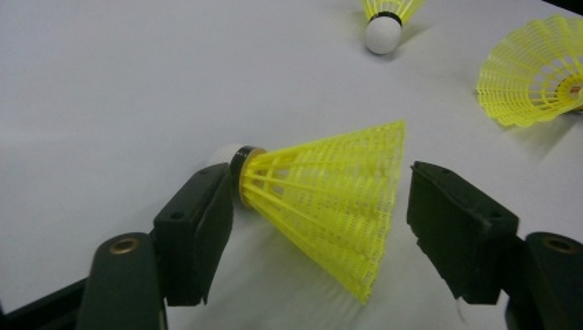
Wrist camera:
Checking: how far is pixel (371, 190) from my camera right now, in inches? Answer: Maybe 3.1 in.
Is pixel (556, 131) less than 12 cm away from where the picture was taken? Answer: No
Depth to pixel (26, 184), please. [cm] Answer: It's 13.1 cm away.
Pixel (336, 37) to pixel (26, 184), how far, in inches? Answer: Best guess: 8.8 in.
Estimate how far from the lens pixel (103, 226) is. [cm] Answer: Roughly 12.3 cm from the viewpoint.
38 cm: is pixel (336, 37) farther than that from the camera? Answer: No
